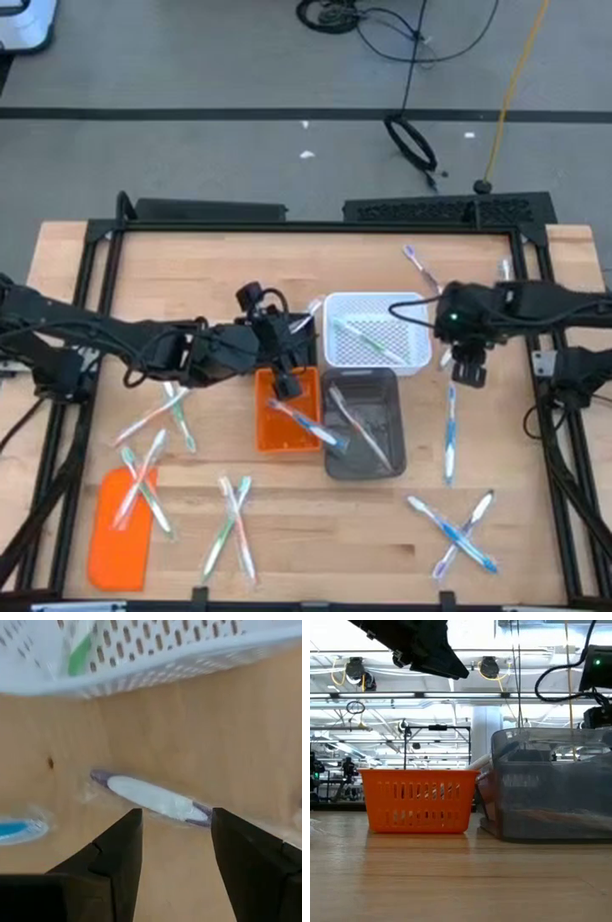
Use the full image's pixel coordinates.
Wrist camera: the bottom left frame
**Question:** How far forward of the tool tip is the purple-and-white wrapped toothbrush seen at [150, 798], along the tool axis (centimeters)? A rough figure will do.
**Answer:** 4 centimeters

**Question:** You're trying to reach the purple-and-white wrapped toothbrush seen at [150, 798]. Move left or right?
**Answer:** left

